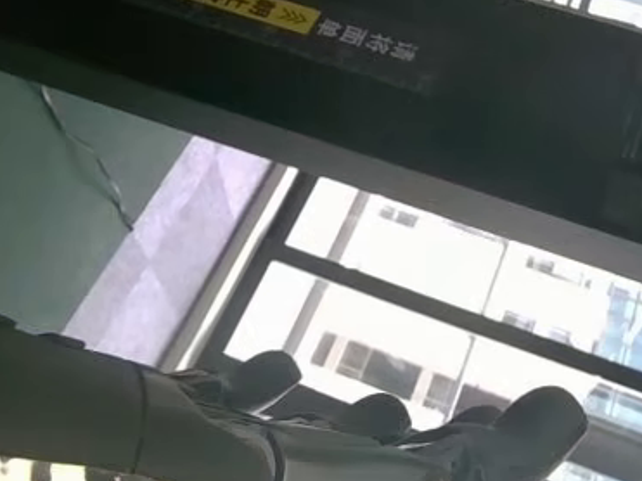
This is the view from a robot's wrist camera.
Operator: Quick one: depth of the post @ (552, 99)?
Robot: Roughly 408mm from the viewpoint.
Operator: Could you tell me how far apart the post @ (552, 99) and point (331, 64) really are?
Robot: It's about 128mm.
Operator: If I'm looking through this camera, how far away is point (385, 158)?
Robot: About 400mm.
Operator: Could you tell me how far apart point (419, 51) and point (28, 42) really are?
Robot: I'd say 234mm.
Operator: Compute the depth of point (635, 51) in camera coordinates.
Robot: Its depth is about 420mm.
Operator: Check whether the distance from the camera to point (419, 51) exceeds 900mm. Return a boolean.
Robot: False
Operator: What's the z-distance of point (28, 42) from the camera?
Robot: Maybe 457mm.
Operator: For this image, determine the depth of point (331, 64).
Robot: Roughly 432mm from the viewpoint.
